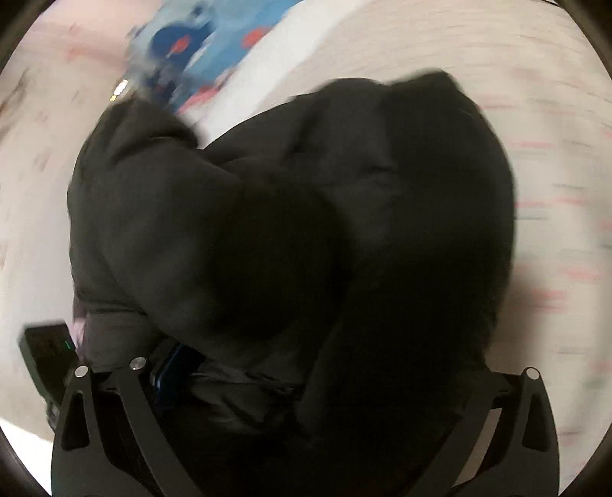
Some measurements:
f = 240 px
By my estimate, the spot at pixel (223, 98) is 60.3 cm from the camera.
In the comparison between the spot at pixel (236, 118) and the spot at pixel (153, 88), the closer to the camera is the spot at pixel (236, 118).
Comparing how far the spot at pixel (253, 51) and the spot at pixel (181, 66) are from the camera, the farther is the spot at pixel (181, 66).
The spot at pixel (153, 88) lies at a distance from the spot at pixel (253, 51) of about 54.3 cm.
From the lens, the spot at pixel (274, 69) is about 44.1 cm away.
Going straight from the spot at pixel (230, 90) to the spot at pixel (181, 66) covers 41.0 cm.
